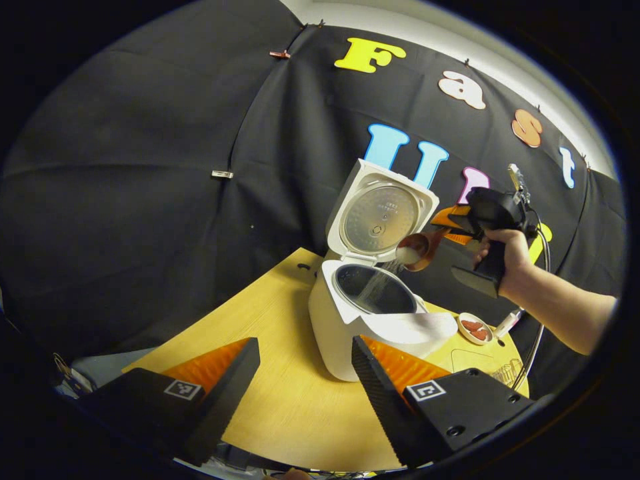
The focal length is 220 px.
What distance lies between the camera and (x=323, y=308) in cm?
39.9

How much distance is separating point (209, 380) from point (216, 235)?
2.946 ft

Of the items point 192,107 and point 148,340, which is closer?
point 192,107

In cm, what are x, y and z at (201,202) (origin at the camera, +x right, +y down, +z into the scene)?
(-46.4, -17.3, 73.7)

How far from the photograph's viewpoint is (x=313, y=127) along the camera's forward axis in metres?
0.74

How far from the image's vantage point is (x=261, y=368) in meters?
0.31

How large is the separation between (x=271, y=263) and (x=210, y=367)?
0.90m

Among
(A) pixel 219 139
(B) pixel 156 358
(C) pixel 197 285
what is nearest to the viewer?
(B) pixel 156 358

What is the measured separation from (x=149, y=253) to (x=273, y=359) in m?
0.61

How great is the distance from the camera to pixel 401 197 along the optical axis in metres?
0.45

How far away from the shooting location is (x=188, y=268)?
801 millimetres

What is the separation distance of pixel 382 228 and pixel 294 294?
308 millimetres

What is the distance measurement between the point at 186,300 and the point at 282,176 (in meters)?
0.80

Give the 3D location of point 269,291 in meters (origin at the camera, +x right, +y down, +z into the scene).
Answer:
(-0.135, 0.157, 0.542)

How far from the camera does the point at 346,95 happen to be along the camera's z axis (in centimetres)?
69.0

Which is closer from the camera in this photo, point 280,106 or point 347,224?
point 347,224

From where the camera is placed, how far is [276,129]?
76.8cm

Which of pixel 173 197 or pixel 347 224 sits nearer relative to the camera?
pixel 347 224

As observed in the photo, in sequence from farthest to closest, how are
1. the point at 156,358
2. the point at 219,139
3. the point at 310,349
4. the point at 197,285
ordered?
1. the point at 197,285
2. the point at 219,139
3. the point at 310,349
4. the point at 156,358

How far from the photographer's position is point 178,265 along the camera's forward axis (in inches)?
29.18

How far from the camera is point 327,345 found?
34.5cm

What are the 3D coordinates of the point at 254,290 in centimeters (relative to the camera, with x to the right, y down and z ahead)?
(-17.2, 15.1, 52.8)

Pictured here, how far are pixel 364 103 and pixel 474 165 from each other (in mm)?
528
